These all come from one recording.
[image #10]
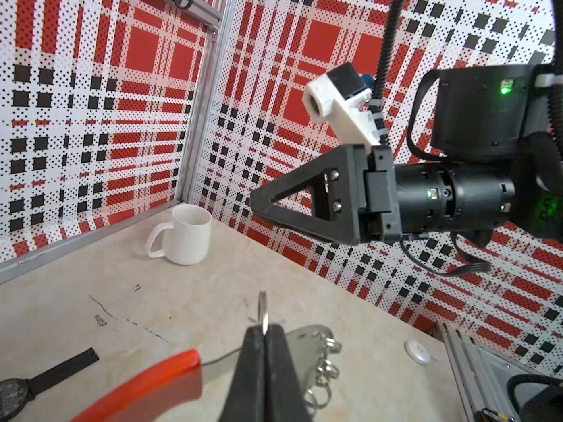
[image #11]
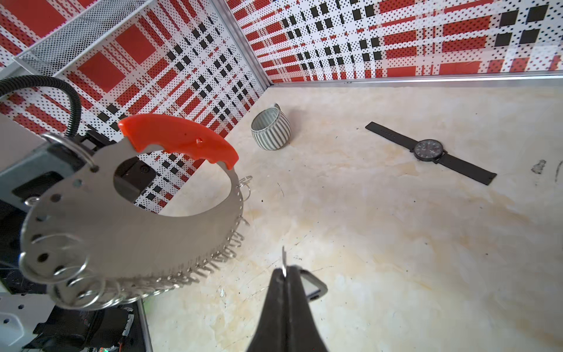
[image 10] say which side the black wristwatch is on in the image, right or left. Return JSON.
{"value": "left"}
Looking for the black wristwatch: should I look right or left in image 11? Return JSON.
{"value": "right"}
